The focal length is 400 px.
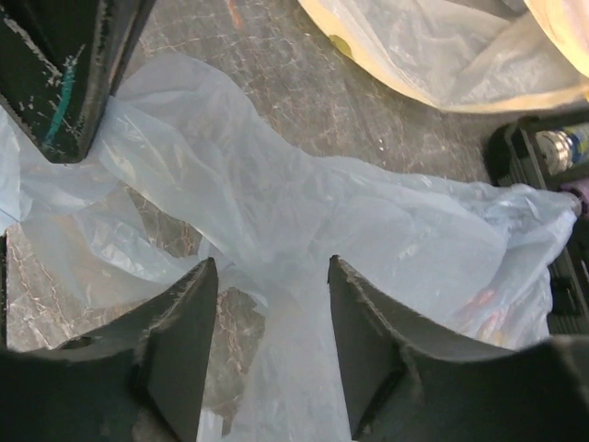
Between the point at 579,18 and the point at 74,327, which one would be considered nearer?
the point at 74,327

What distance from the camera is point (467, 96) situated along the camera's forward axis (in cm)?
39.0

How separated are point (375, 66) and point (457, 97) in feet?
0.31

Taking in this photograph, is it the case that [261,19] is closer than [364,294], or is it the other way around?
[364,294]

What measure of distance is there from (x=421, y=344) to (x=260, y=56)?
0.31 metres

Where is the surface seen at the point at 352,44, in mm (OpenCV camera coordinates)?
(51, -156, 354)

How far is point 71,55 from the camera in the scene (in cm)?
9.4

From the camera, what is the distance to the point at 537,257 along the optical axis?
0.29 m

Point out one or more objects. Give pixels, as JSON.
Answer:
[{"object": "bag", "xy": [330, 212]}]

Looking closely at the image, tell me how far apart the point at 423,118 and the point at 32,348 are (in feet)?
1.22

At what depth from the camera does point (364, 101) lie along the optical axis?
36.6 centimetres

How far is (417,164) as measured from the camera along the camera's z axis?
14.81 inches

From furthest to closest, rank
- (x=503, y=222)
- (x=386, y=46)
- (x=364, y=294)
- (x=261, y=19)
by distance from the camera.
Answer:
(x=386, y=46)
(x=261, y=19)
(x=503, y=222)
(x=364, y=294)

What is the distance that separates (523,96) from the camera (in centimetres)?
37.6

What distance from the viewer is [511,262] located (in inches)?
11.86

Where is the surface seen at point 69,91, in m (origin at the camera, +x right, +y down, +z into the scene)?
(-0.059, -0.034, 0.101)

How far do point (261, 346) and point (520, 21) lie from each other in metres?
0.38

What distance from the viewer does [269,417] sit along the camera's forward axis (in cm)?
28.2
